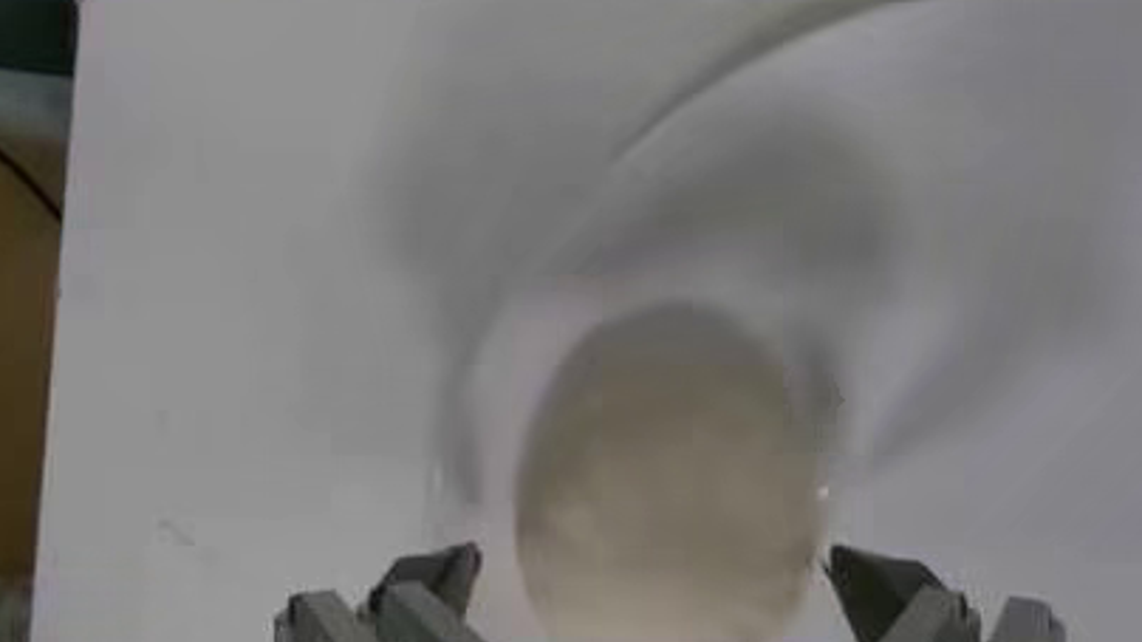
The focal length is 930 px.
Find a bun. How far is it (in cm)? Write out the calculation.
Location: (660, 487)
Endpoints: (521, 477), (823, 477)
Size in pixels = 823 - 521 = 302 px
Physical size: about 8.3 cm
Distance = focal length * physical size / size in pixels = 930 * 8.3 / 302 = 25.6 cm
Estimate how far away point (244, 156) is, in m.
0.27
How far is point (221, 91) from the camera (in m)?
0.27
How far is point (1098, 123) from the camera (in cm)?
23.4
